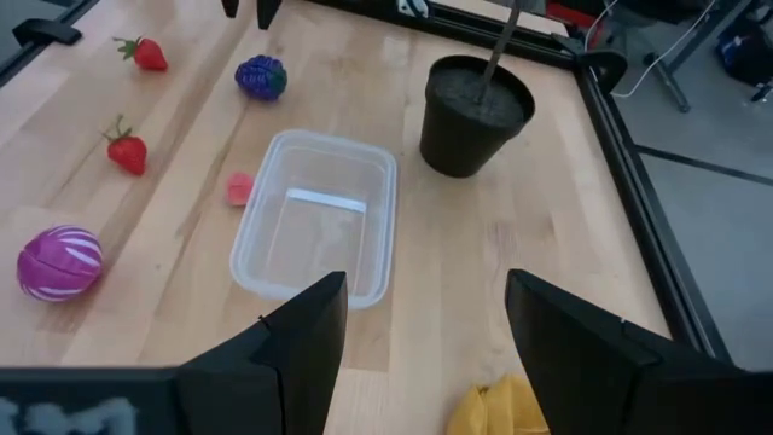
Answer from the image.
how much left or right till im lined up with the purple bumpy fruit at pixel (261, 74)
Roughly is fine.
left: 153 millimeters
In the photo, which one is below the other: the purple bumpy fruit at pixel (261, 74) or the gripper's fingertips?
the gripper's fingertips
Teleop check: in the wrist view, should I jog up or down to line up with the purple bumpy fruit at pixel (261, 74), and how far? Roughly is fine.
up: 54 millimeters
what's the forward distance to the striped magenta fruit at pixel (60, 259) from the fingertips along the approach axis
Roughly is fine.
145 millimeters
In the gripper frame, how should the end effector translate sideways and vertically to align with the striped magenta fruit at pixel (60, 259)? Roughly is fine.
left: 238 millimeters / down: 65 millimeters
